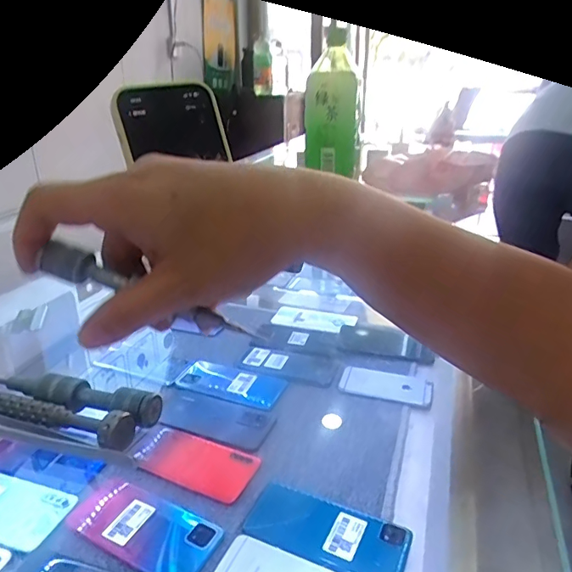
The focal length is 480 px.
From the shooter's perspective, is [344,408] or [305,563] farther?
[344,408]

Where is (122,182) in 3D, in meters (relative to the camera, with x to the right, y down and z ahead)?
(-0.065, -0.041, 0.192)

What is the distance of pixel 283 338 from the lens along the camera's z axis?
847 millimetres

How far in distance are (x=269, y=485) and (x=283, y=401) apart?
14.3 centimetres

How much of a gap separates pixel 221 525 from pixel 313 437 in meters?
0.17

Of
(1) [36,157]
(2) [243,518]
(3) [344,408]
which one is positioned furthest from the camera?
(1) [36,157]

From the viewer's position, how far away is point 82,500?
537 mm

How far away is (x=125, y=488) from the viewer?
54.9 centimetres

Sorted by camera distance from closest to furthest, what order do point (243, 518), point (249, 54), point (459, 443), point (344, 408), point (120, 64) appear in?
point (459, 443)
point (243, 518)
point (344, 408)
point (120, 64)
point (249, 54)

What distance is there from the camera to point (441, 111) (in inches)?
54.42

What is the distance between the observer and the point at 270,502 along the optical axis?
531mm

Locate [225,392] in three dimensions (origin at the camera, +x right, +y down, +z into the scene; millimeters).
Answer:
(-89, 157, 713)

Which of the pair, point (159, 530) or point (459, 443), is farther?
point (159, 530)

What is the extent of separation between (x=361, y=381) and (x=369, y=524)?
250 mm

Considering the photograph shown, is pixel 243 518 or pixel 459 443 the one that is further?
pixel 243 518

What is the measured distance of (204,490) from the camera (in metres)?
0.55

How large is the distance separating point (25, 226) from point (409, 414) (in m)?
0.58

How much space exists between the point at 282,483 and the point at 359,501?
0.09m

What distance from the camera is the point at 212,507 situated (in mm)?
531

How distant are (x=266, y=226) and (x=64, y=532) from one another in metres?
0.46

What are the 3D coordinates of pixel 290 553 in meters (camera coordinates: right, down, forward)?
(0.005, 0.260, 0.470)

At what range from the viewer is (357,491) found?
1.800 ft

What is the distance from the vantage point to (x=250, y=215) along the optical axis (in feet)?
0.66
